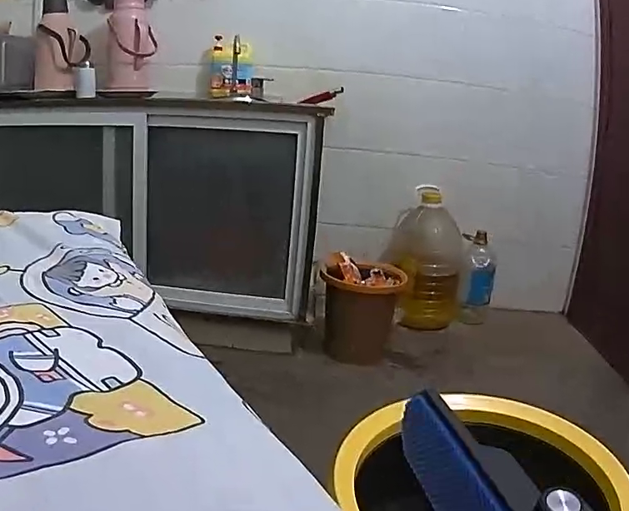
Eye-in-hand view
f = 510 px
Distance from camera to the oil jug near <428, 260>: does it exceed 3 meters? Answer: no
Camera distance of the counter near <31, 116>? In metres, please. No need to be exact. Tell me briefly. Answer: The counter near <31, 116> sits about 1.3 meters away.
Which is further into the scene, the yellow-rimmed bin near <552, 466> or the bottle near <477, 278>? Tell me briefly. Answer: The bottle.
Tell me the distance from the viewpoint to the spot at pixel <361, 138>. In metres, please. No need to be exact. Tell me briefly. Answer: Depth: 1.9 meters.
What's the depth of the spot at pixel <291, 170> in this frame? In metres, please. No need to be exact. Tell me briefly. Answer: Maybe 1.4 meters.
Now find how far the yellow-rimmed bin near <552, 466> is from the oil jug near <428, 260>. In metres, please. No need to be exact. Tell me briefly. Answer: I'd say 1.4 meters.
